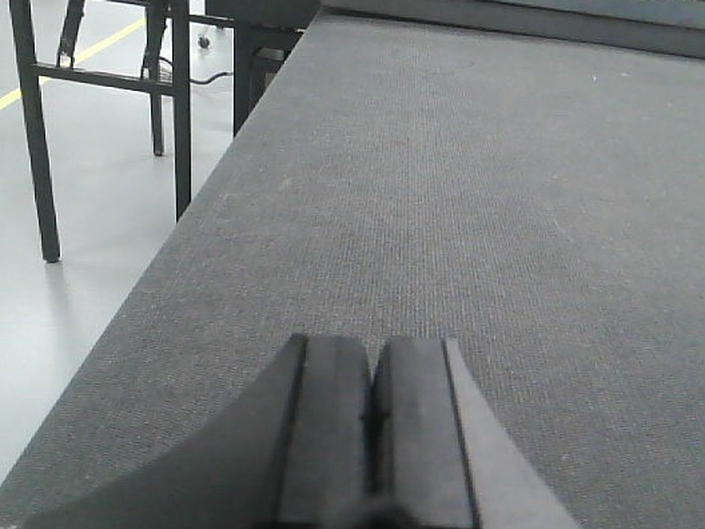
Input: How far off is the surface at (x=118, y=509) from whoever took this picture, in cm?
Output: Its depth is about 6.6 cm.
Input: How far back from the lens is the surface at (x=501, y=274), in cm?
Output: Roughly 38.6 cm.
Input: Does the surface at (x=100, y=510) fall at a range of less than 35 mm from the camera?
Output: no
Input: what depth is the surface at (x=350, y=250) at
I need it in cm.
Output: I'd estimate 38.9 cm.
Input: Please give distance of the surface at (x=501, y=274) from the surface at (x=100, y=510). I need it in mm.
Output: Estimated: 340 mm.
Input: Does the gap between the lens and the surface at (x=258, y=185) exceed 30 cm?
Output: yes
